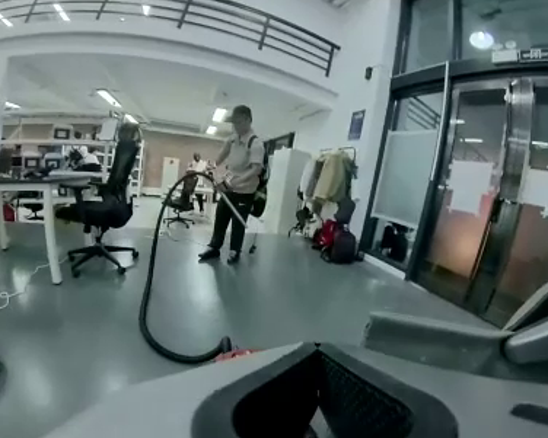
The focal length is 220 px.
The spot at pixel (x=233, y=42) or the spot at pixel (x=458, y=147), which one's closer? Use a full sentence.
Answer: The spot at pixel (x=458, y=147) and the spot at pixel (x=233, y=42) differ in depth, and the closer of them is the spot at pixel (x=458, y=147).
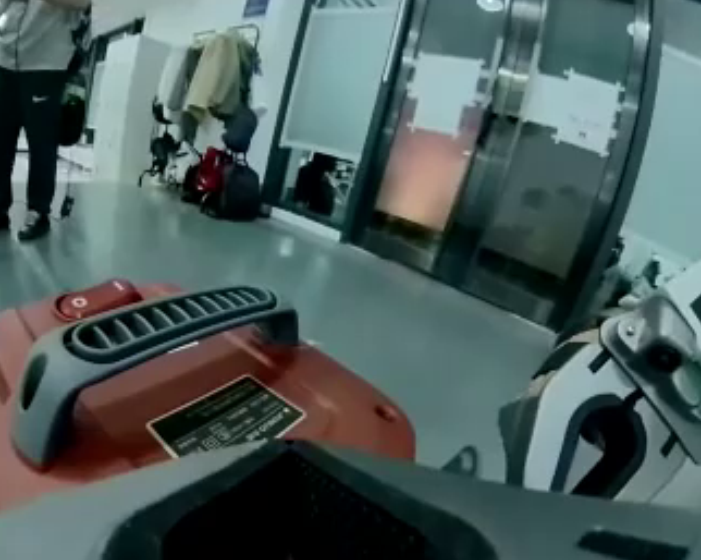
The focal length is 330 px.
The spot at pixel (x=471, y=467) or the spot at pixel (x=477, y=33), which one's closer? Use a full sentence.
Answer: The spot at pixel (x=477, y=33) and the spot at pixel (x=471, y=467) differ in depth, and the closer of them is the spot at pixel (x=471, y=467).
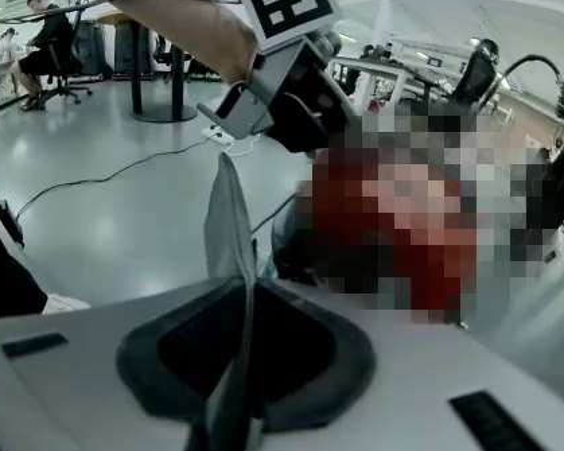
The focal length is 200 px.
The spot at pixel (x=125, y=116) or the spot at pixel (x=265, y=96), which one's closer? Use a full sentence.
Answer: The spot at pixel (x=265, y=96) and the spot at pixel (x=125, y=116) differ in depth, and the closer of them is the spot at pixel (x=265, y=96).
